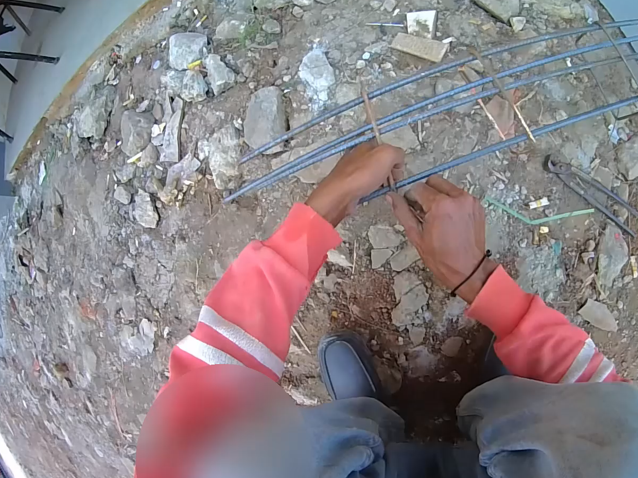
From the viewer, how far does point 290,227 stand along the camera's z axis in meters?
0.326

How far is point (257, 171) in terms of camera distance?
0.623 meters

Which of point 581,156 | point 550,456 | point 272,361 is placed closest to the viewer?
point 550,456

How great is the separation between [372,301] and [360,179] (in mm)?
275

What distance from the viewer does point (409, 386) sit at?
536mm

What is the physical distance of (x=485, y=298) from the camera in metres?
0.305

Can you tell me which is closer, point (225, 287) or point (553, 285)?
point (225, 287)

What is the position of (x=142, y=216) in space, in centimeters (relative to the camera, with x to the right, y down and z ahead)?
(-44.7, -5.7, 73.5)

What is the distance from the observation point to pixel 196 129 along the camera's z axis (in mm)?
684

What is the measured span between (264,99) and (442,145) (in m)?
0.338

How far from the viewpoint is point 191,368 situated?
0.869ft

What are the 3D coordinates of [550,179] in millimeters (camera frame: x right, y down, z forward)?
(398, -107, 455)

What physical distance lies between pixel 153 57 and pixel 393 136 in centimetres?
73.9

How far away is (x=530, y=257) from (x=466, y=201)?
25.7 cm

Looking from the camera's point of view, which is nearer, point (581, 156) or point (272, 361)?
point (272, 361)

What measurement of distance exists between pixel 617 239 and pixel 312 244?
558mm

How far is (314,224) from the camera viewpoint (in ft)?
1.071

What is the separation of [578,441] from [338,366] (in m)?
0.453

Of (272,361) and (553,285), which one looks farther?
(553,285)

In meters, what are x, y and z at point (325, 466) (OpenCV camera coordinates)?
(0.000, 0.130, 0.154)

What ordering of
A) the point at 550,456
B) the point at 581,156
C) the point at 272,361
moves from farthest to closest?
1. the point at 581,156
2. the point at 272,361
3. the point at 550,456

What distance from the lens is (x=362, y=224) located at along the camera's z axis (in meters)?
0.545

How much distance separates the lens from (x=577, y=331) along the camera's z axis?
269mm
